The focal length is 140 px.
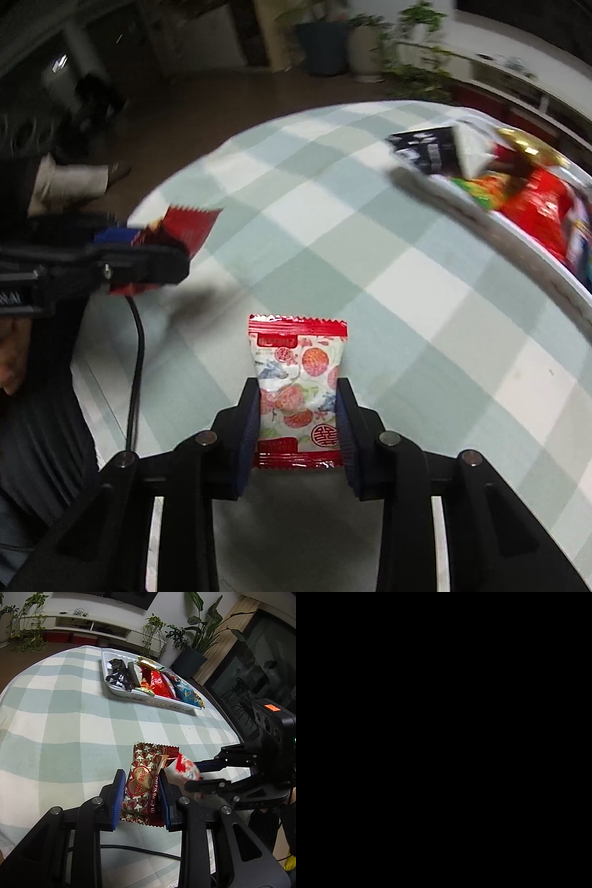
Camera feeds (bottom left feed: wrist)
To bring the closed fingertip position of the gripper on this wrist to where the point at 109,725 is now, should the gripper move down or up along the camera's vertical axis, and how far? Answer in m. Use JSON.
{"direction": "up", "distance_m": 0.056}

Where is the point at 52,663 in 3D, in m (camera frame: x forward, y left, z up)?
(0.239, 0.224, 0.181)

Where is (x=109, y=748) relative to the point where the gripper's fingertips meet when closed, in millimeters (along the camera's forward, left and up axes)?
(63, 47, 20)

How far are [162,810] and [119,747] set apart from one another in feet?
0.452

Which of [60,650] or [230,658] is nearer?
[60,650]

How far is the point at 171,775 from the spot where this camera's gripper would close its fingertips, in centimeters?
4.2

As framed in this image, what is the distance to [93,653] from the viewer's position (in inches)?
14.12

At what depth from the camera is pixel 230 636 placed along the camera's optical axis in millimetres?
1622

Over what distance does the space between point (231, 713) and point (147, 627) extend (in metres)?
1.991

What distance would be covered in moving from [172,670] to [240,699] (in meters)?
1.482

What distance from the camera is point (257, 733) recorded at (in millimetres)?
1855

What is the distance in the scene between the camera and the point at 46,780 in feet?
0.404

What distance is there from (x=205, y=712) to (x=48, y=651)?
5.368ft

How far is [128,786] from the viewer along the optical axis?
0.110m

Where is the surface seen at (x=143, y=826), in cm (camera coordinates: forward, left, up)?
(14.8, 0.4, -10.5)

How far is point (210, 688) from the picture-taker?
248.5 centimetres

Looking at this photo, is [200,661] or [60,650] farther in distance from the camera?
[200,661]

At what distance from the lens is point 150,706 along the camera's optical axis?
1.007 ft

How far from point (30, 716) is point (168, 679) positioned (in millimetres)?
337

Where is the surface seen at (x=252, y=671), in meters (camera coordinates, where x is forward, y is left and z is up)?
(1.970, -2.102, 1.344)

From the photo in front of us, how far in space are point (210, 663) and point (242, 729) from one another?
1300 mm

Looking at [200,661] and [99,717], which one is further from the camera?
[200,661]

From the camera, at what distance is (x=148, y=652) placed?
165.0 centimetres

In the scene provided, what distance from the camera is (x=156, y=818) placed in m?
0.094

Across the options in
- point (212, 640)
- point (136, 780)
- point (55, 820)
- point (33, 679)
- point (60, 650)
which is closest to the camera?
point (55, 820)

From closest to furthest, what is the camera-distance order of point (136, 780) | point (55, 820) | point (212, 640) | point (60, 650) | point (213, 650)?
point (55, 820), point (136, 780), point (60, 650), point (212, 640), point (213, 650)

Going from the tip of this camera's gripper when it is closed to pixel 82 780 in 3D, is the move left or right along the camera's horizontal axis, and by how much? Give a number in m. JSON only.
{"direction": "left", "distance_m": 0.069}
